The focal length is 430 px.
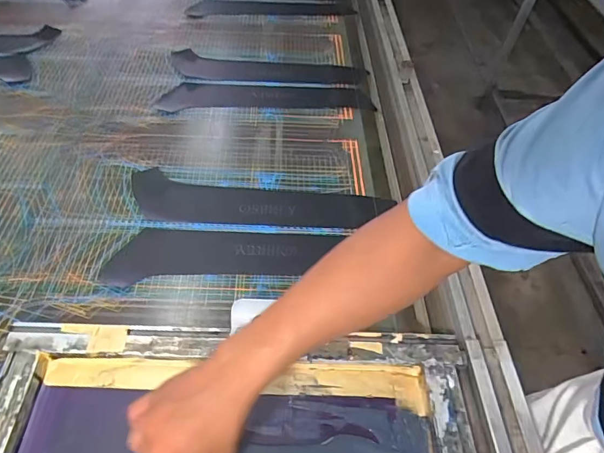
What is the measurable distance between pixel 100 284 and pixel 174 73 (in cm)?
50.7

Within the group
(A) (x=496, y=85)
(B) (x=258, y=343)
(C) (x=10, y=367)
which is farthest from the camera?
(A) (x=496, y=85)

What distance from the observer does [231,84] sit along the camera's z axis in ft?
2.96

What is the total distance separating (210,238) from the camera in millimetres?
647

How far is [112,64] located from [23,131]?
244 mm

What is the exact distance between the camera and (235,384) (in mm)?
348

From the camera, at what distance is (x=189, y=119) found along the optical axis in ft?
2.66

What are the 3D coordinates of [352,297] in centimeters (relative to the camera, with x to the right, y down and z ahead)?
(4.1, 5.9, 35.5)

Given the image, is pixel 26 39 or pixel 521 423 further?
pixel 26 39

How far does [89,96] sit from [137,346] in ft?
1.90

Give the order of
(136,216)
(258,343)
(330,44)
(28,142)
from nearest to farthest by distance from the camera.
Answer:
(258,343)
(136,216)
(28,142)
(330,44)

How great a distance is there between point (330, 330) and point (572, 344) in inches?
56.11

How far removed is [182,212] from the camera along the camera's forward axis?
2.182 ft

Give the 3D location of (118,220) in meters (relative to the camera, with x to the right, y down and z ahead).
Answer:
(-0.288, -0.009, 0.652)

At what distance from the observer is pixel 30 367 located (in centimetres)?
47.4

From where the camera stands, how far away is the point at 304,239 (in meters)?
0.67

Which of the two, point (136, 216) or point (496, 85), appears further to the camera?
point (496, 85)

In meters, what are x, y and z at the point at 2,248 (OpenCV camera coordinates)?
(-0.443, 0.032, 0.601)

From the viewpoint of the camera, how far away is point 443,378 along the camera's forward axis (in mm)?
514

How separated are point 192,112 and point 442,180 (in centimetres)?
61.0

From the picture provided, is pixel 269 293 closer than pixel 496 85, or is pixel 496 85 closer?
pixel 269 293

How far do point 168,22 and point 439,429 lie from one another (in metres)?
1.02

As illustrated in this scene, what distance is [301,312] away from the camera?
352mm
